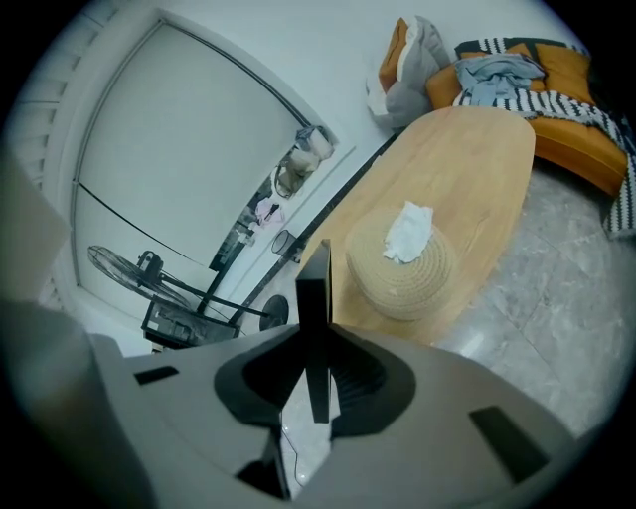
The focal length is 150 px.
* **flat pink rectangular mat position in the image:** not in view
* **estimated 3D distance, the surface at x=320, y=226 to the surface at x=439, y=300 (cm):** 45
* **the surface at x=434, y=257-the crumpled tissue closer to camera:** surface at x=434, y=257
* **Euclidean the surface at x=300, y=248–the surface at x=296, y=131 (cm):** 106
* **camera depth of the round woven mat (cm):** 21
